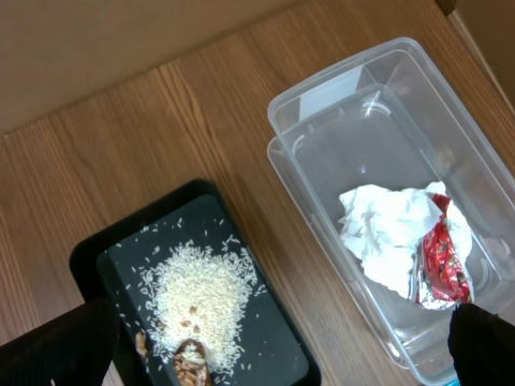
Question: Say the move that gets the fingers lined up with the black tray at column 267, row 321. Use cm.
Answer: Approximately 2.2 centimeters to the left and 24.4 centimeters down.

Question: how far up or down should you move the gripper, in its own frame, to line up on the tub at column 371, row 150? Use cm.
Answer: The gripper's vertical error to the tub at column 371, row 150, expressed in its own frame, is 7.9 centimeters down.

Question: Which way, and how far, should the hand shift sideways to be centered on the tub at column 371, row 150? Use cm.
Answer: Just about 11.3 centimeters to the right.

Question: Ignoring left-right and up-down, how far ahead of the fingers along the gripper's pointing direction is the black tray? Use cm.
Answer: The black tray: 23.3 centimeters.

